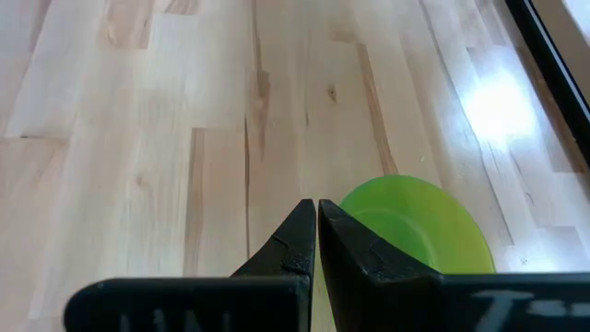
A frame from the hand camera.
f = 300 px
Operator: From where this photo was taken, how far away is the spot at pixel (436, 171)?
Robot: approx. 0.270 meters
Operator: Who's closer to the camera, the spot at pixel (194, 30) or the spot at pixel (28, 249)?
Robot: the spot at pixel (28, 249)
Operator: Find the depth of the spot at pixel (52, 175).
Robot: approx. 0.211 meters
